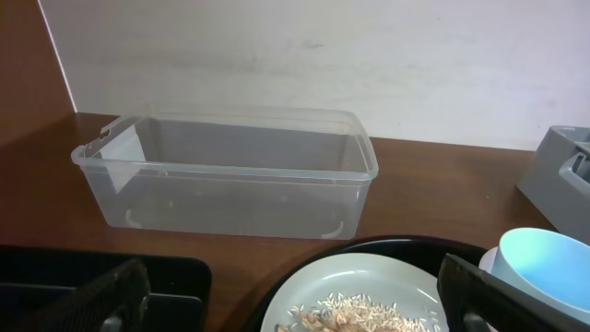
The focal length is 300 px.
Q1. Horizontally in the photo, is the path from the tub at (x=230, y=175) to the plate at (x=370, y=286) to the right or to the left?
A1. right

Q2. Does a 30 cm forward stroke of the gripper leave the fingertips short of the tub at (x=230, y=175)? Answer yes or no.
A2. No

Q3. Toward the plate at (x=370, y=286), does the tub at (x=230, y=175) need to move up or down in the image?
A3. down

